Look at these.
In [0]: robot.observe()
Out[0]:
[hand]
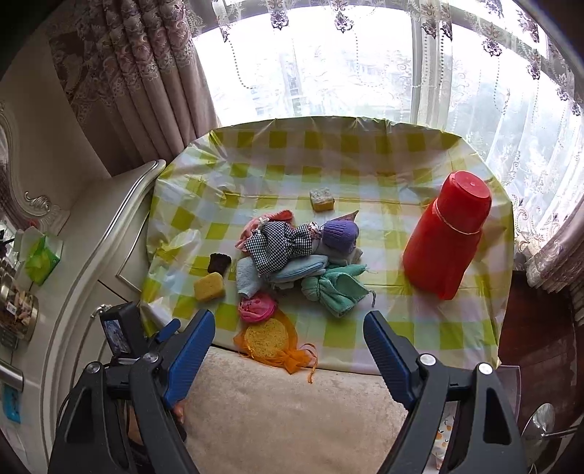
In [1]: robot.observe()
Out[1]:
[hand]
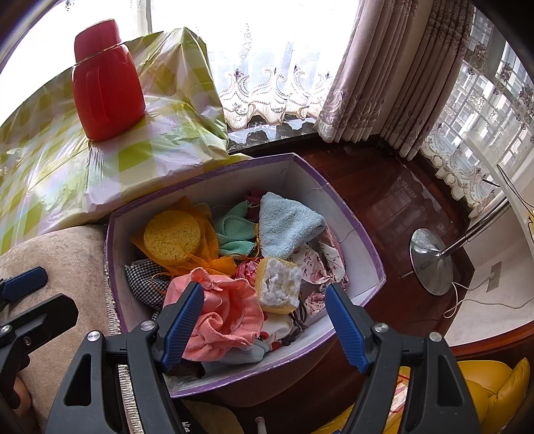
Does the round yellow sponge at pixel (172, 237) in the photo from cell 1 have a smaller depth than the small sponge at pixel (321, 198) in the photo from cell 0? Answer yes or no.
yes

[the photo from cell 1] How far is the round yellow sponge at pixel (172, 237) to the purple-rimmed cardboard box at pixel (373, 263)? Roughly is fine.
26 cm

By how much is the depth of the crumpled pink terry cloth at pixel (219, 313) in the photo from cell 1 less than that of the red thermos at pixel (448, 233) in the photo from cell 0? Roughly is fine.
11 cm

